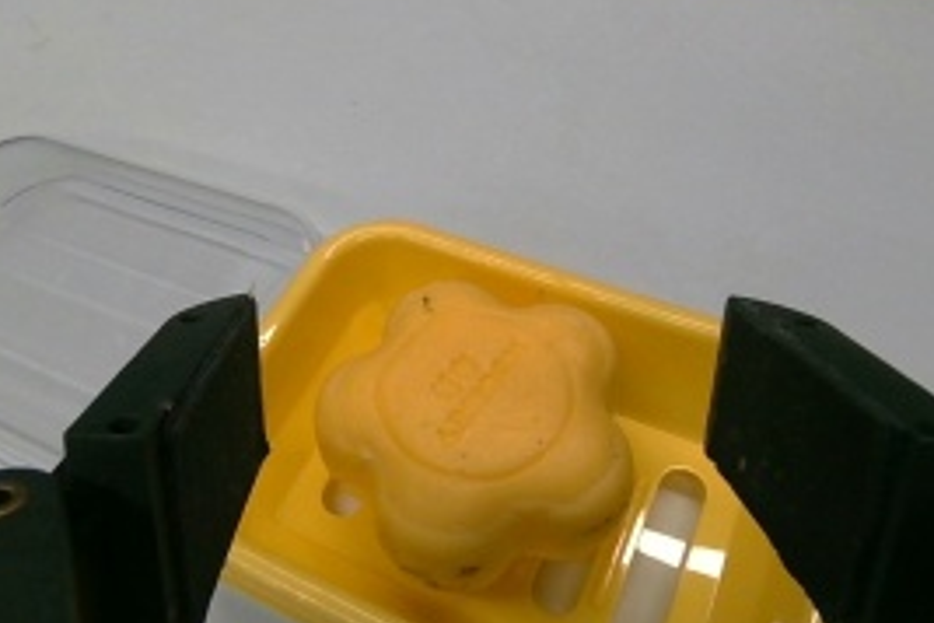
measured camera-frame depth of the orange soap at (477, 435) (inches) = 6
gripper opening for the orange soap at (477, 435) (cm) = 6
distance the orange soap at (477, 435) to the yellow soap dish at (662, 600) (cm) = 6
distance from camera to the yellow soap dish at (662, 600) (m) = 0.16
